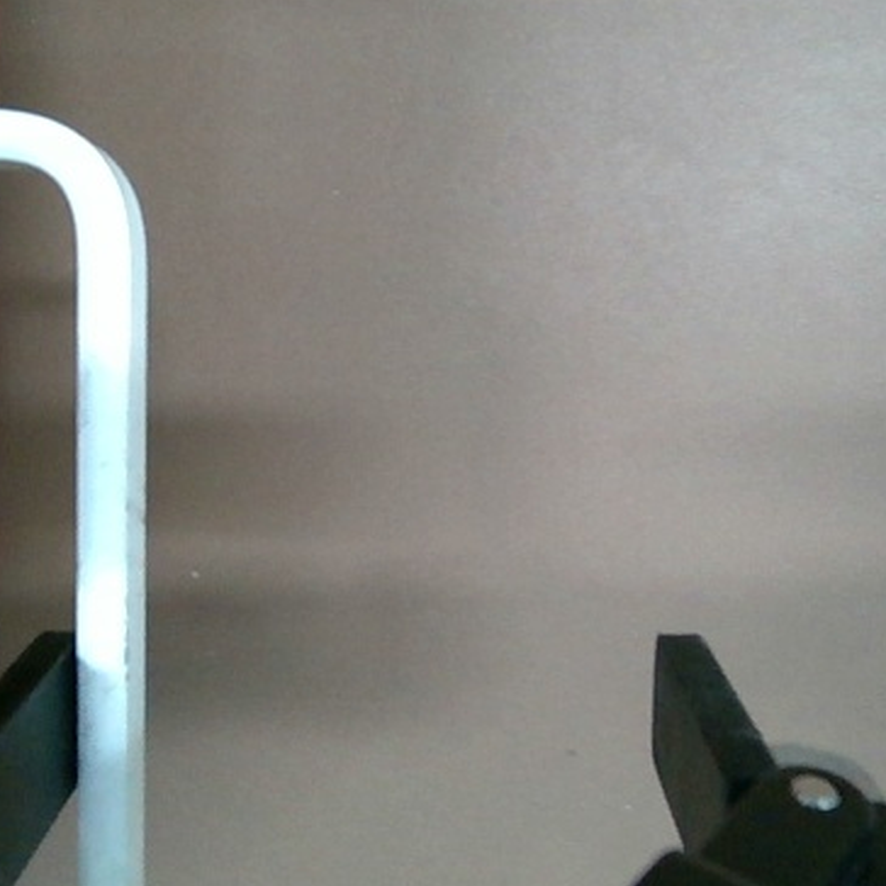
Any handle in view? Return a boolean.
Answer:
True
